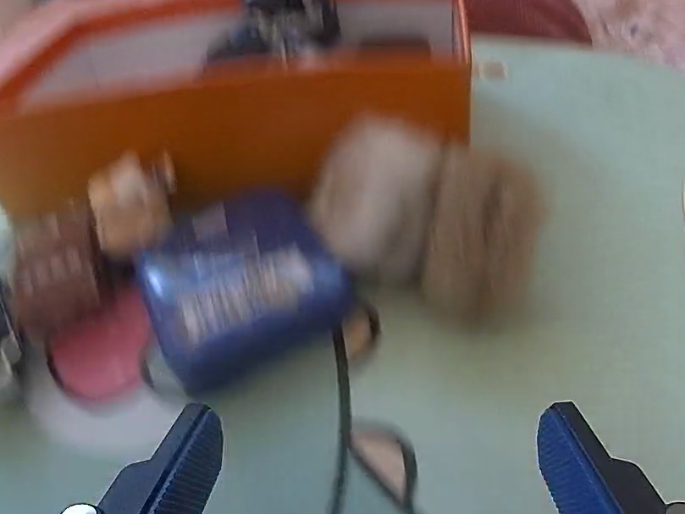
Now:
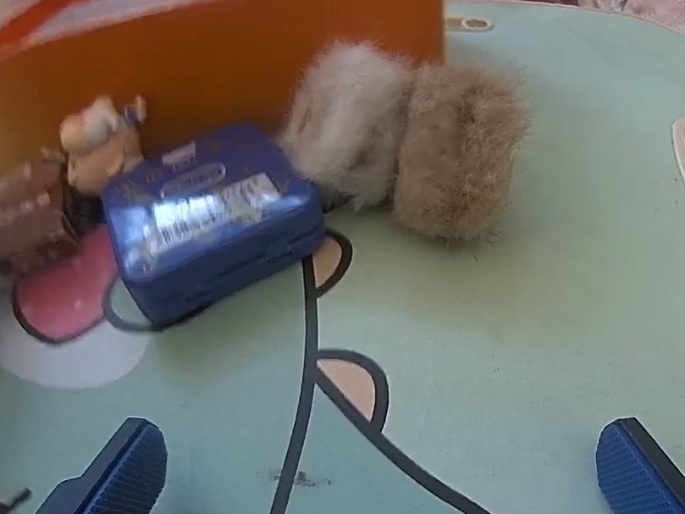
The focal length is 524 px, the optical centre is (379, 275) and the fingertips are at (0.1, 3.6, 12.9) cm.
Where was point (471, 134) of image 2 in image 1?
[496, 231]
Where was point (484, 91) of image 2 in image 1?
[509, 180]
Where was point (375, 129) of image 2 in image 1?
[405, 211]
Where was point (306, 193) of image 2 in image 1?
[338, 273]
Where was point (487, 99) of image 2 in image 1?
[512, 188]
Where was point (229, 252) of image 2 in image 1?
[264, 326]
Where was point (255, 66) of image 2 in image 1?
[282, 130]
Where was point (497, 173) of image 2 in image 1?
[519, 267]
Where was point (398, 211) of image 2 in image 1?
[426, 292]
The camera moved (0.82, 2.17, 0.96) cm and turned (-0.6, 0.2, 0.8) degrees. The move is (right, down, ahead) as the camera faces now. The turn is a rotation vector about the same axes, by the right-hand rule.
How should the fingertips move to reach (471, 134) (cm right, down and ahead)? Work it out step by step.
Same point in image 1: (496, 231)
Lens distortion: small
Corrected for the turn = (496, 231) rotated by (0.6, -0.2, -0.8) degrees = (494, 224)
Shift in y = 224 - 134 = 90 px
Pixels from centre = 224 - 275 = -51 px
Depth = (focal length · move down - pixels from centre · move ahead) / shift = (524 · 2.17 - (-51) · 0.96) / 90 = (1137.08 - (-48.96)) / 90 = 1186.04 / 90 = 13.2 cm
Right of the camera ≈ 2.4 cm
Down from the camera ≈ -3.7 cm
From the fingertips = (right, down, depth) - fingertips = (2.4, -3.7, 13.2) - (0.1, 3.6, 12.9) = (2.3, -7.3, 0.3) cm
Between the fingers? no
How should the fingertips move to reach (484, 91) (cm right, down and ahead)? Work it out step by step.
Same point in image 1: (509, 180)
Lens distortion: too large to triangulate
Estimated depth ≈ 14.5 cm
Right of the camera ≈ 3.1 cm
Down from the camera ≈ -5.4 cm
From the fingertips = (right, down, depth) - fingertips = (3.1, -5.4, 14.5) - (0.1, 3.6, 12.9) = (3.0, -9.0, 1.6) cm
Between the fingers? no
